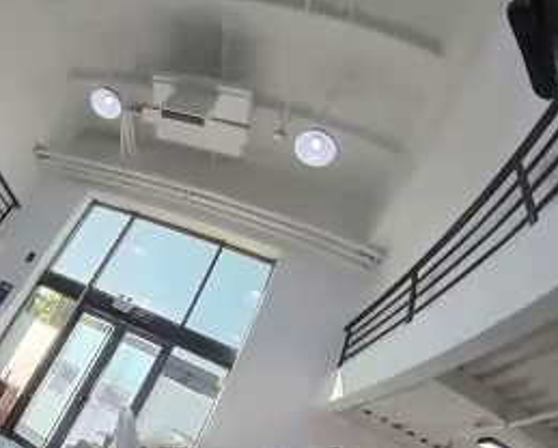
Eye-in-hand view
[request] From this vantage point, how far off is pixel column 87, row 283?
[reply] Roughly 4442 millimetres from the viewpoint.
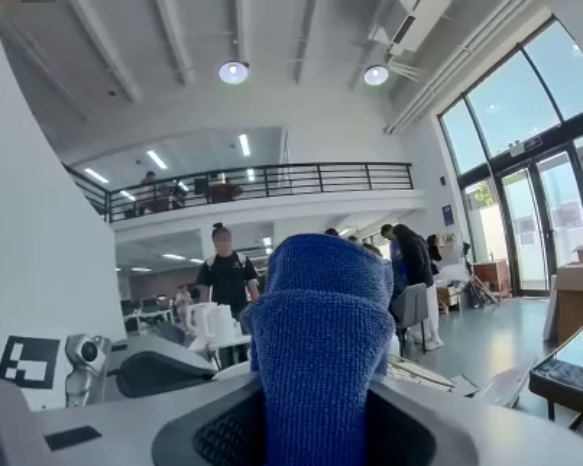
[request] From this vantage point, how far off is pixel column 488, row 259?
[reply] Roughly 3382 millimetres from the viewpoint.
